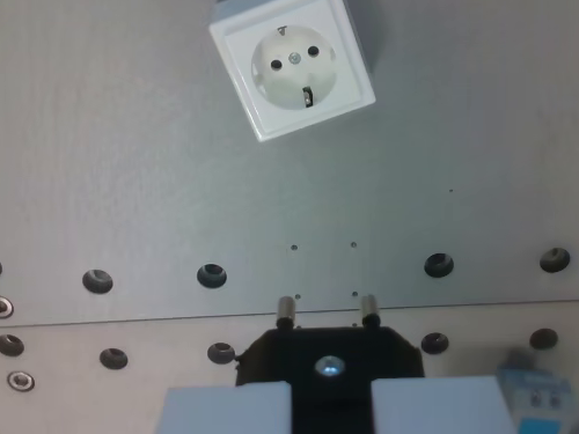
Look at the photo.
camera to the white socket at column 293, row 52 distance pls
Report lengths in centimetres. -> 33.1 centimetres
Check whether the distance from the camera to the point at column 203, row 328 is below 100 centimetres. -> Yes
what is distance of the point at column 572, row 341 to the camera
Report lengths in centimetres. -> 45.7 centimetres
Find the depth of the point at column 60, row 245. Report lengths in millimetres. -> 424 millimetres
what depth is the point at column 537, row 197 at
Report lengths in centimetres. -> 40.4 centimetres
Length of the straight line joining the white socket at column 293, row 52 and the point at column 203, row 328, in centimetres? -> 20.1 centimetres
